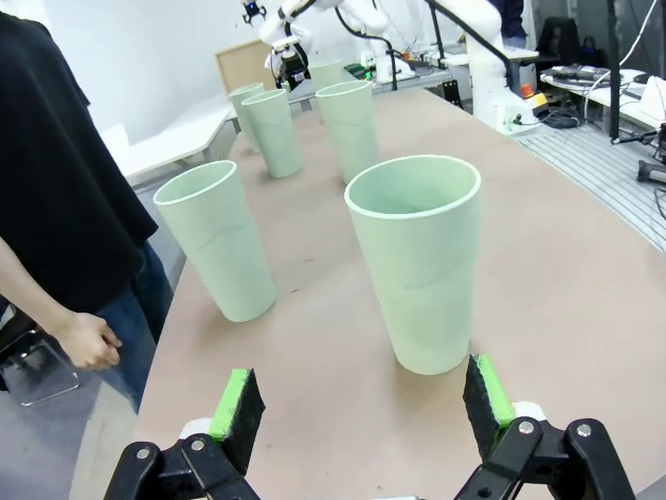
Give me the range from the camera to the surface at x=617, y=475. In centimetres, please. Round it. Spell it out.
Six centimetres
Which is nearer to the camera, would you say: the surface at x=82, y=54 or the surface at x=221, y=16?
The surface at x=82, y=54
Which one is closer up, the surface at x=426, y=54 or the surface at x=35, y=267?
The surface at x=35, y=267
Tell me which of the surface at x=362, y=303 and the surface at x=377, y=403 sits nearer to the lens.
The surface at x=377, y=403
